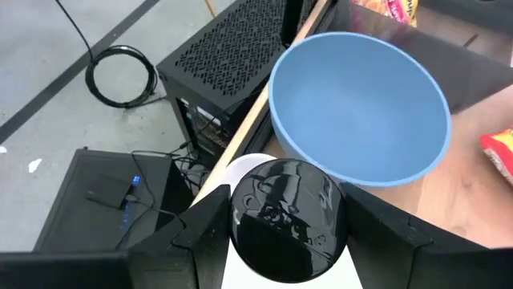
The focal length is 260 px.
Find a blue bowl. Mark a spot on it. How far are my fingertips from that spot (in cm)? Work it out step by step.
Where the fingertips would meet: pixel (282, 192), depth ≈ 11.0 cm
Blue bowl: pixel (361, 112), depth ≈ 26.4 cm
Ahead = object depth - fingertip depth = 26.4 - 11.0 = 15.4 cm
Right of the fingertips ≈ 9.5 cm
Down from the fingertips ≈ -5.4 cm
Distance = sqrt(ahead^2 + right^2 + down^2) = sqrt(15.4^2 + 9.5^2 + (-5.4)^2) = 18.9 cm
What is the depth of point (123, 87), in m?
1.30
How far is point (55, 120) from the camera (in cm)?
121.2
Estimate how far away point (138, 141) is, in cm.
118.5
